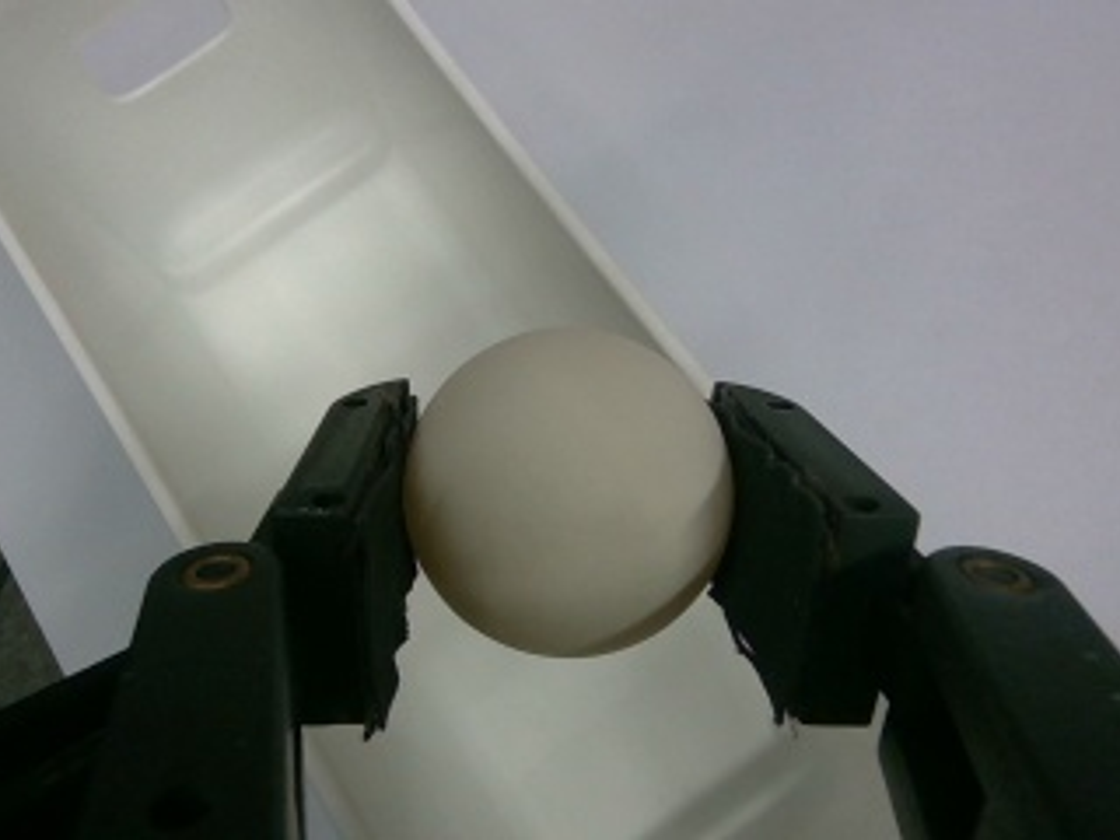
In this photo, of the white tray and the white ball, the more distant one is the white tray.
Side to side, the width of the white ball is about 0.04 metres.
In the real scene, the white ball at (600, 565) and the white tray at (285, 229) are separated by 0.21 metres, point to point.
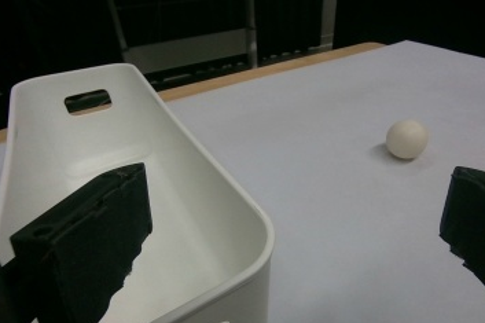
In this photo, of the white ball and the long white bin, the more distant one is the white ball.
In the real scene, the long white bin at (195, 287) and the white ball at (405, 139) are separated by 0.23 metres, point to point.
